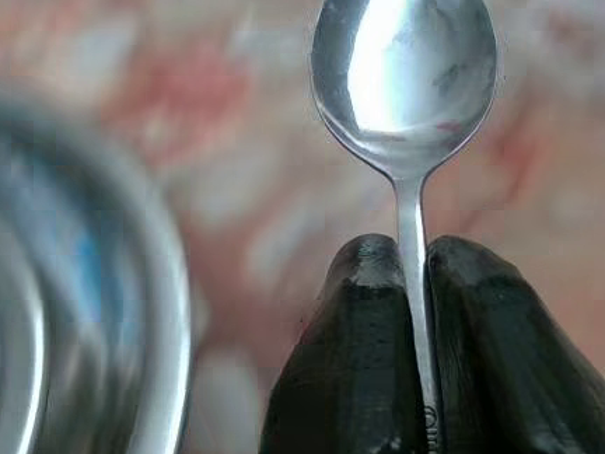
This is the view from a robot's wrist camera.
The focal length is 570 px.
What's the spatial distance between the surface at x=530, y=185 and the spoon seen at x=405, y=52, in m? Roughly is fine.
The straight-line distance between the surface at x=530, y=185 and the spoon seen at x=405, y=52 is 0.08 m.
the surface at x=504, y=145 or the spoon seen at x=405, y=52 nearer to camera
Comparing the surface at x=504, y=145 and the spoon seen at x=405, y=52, the smaller distance from the camera belongs to the spoon seen at x=405, y=52.
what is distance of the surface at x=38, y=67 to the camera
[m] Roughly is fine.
The distance between the lens and the surface at x=38, y=67 is 0.20 m.
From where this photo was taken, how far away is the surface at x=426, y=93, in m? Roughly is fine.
Relative to the camera, the surface at x=426, y=93 sits at a depth of 0.12 m.
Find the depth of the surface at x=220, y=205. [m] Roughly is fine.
The surface at x=220, y=205 is at a depth of 0.17 m.
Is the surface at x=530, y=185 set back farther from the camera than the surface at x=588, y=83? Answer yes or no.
no
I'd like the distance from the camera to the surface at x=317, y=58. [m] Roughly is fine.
In this image, the depth of the surface at x=317, y=58 is roughly 0.13 m.
